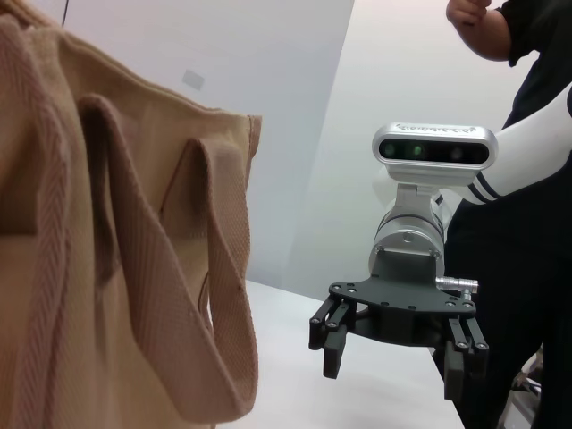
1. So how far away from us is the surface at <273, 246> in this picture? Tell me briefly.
Somewhere near 85.6 centimetres.
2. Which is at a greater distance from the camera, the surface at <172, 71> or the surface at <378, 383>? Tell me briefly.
The surface at <172, 71> is the farther one.
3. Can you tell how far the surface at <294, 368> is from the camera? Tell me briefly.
Roughly 57.5 centimetres.
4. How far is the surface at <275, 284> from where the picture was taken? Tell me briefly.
I'd estimate 86.7 centimetres.
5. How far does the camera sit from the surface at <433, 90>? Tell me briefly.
Roughly 167.2 centimetres from the viewpoint.
